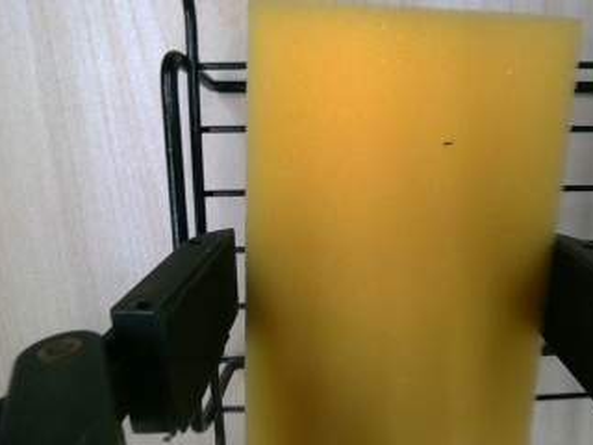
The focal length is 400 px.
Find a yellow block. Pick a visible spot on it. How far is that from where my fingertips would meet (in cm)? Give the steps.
Where the fingertips would meet: pixel (375, 245), depth ≈ 11.2 cm
Yellow block: pixel (412, 97), depth ≈ 8.2 cm
Ahead = object depth - fingertip depth = 8.2 - 11.2 = -3.0 cm
Right of the fingertips ≈ 0.5 cm
Down from the fingertips ≈ -3.2 cm
Straight-line distance = sqrt(ahead^2 + right^2 + down^2) = sqrt((-3.0)^2 + 0.5^2 + (-3.2)^2) = 4.4 cm
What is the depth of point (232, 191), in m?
0.15
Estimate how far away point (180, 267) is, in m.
0.08
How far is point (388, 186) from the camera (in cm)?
8.4
